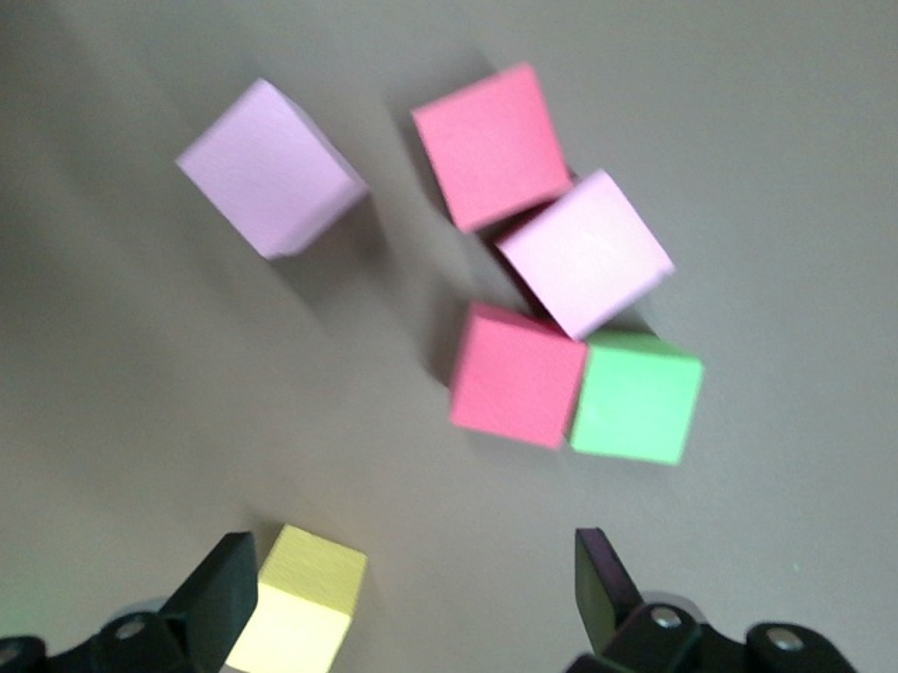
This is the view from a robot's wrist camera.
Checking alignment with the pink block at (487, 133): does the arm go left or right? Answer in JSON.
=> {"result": "right"}
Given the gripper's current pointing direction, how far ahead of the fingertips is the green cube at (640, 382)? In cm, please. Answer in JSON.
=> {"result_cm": 11.8}
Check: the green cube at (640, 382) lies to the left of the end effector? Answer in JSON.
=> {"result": false}
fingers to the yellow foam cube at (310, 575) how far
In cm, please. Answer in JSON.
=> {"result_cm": 20.7}
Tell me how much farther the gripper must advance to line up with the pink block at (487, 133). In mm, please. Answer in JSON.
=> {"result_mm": 109}
